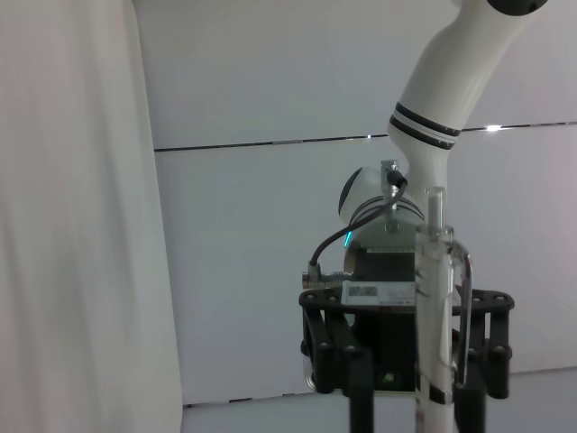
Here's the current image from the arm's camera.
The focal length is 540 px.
Operator: Tell me the distance from the viewpoint to point (52, 229).
Robot: 34.3 centimeters
Operator: Tell me the distance from the viewpoint to point (256, 133).
Robot: 78.5 centimeters
Operator: Tell me the distance from the viewpoint to point (475, 130).
Robot: 81.9 centimeters
